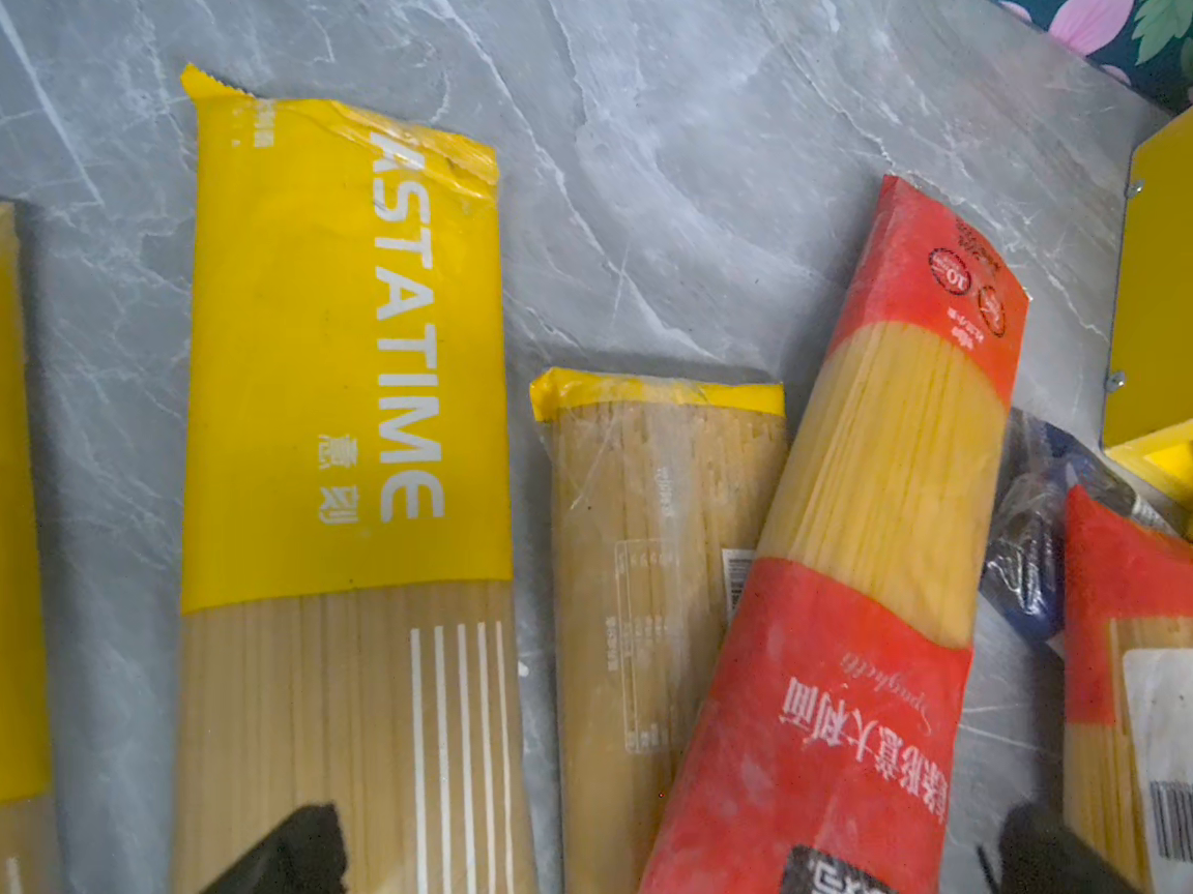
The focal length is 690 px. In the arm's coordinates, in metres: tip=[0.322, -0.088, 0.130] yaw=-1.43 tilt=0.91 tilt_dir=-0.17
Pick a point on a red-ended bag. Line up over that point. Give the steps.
Red-ended bag: at (789, 889)
Going straight down, the gripper lands at: (530, 804)
Gap right in the picture ≈ 0.054 m
Gap up in the picture ≈ -0.017 m
Picture right, in the arm's axes = (cos(yaw), sin(yaw)) = (cos(-1.43), sin(-1.43)) = (0.140, -0.990)
Picture up, in the arm's axes = (-sin(yaw), cos(yaw)) = (0.990, 0.140)
Move = gap right × picture right + gap up × picture up = 0.054 × (0.140, -0.990) + (-0.017) × (0.990, 0.140) = (-0.009, -0.056) m
Goal = tip + move = (0.322, -0.088) + (-0.009, -0.056) = (0.313, -0.144) m
Distance to move = √((-0.009)² + (-0.056)²) = 0.057 m
Lined up already (within 0.02 m)? 0.057 ≥ 0.02, so no
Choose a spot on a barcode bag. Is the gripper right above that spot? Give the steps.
Barcode bag: at (1189, 664)
Going straight down, the gripper lands at: (530, 804)
Gap right in the picture ≈ 0.200 m
Gap up in the picture ≈ 0.034 m
Picture right, in the arm's axes = (cos(yaw), sin(yaw)) = (cos(-1.43), sin(-1.43)) = (0.140, -0.990)
Picture up, in the arm's axes = (-sin(yaw), cos(yaw)) = (0.990, 0.140)
Move = gap right × picture right + gap up × picture up = 0.200 × (0.140, -0.990) + 0.034 × (0.990, 0.140) = (0.062, -0.193) m
Goal = tip + move = (0.322, -0.088) + (0.062, -0.193) = (0.384, -0.281) m
Distance to move = √(0.062² + (-0.193)²) = 0.203 m
Lined up (within 0.02 m)? 0.203 ≥ 0.02, so no
